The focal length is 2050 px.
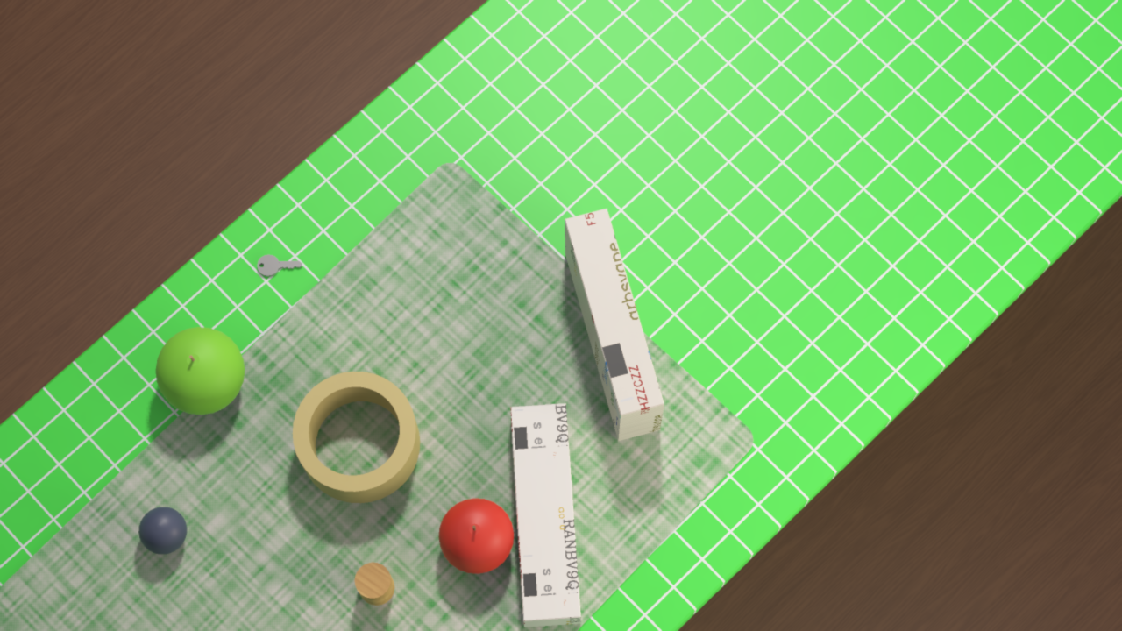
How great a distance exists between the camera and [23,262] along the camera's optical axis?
8.301 feet

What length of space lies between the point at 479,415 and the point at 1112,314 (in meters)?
1.05

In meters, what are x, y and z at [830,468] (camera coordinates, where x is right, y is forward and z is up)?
(0.230, 1.744, -0.130)

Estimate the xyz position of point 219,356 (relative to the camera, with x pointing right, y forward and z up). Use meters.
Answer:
(-0.285, 1.709, -0.034)

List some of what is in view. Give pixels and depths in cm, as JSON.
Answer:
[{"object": "key", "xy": [274, 265], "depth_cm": 179.7}]

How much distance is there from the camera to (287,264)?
70.76 inches

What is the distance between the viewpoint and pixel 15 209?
100.42 inches

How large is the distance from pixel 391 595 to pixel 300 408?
6.82 inches

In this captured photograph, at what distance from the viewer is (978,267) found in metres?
1.79

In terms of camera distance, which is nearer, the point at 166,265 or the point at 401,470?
the point at 401,470

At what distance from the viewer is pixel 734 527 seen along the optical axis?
5.675 feet

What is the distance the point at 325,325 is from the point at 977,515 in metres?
0.98

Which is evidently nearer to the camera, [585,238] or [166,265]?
[585,238]

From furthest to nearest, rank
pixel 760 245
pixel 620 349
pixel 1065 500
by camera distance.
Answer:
pixel 1065 500 → pixel 760 245 → pixel 620 349

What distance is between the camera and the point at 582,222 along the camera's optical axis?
1713 millimetres

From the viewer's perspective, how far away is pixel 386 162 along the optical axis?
1.83 meters

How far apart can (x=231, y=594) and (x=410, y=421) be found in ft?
0.69

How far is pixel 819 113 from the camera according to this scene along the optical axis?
1.84 meters
